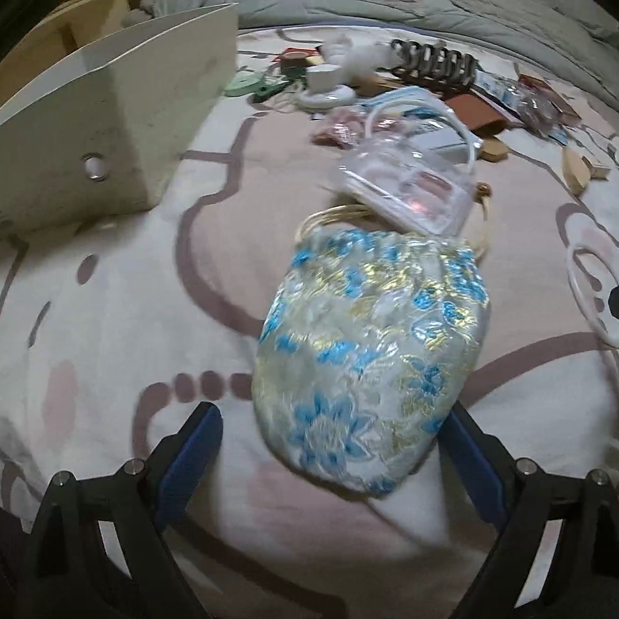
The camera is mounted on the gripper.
width (the blue-and-gold brocade drawstring pouch) ... 8.1 cm.
